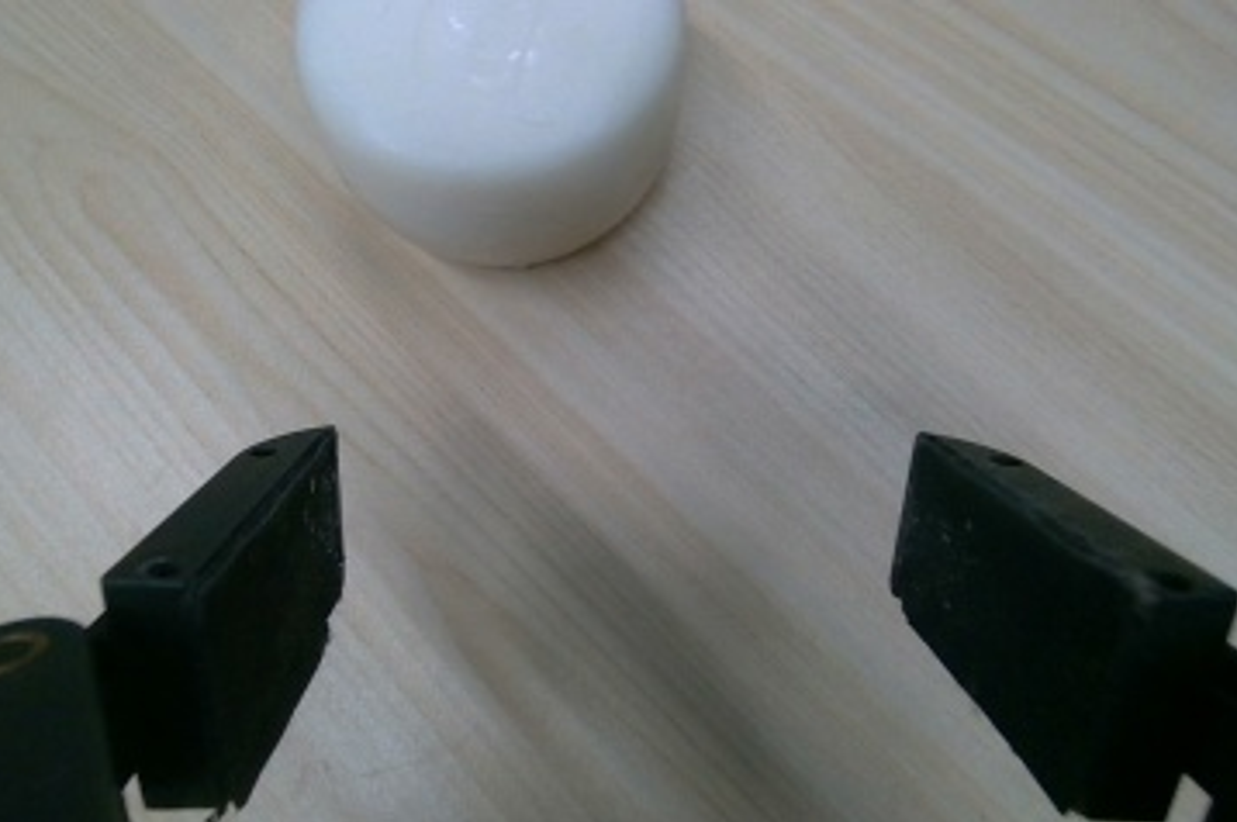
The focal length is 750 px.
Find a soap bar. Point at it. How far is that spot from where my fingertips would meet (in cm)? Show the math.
Where the fingertips would meet: at (604, 457), depth ~ 11.2 cm
Soap bar: at (492, 108), depth ~ 11.2 cm
Ahead = object depth - fingertip depth = 11.2 - 11.2 = 0.0 cm
Right of the fingertips ~ -1.7 cm
Down from the fingertips ~ -5.2 cm
Straight-line distance = sqrt(ahead**2 + right**2 + down**2) = sqrt(0.0**2 + (-1.7)**2 + (-5.2)**2) = 5.5 cm
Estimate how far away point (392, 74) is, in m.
0.114
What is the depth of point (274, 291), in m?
0.149
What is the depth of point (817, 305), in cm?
14.3
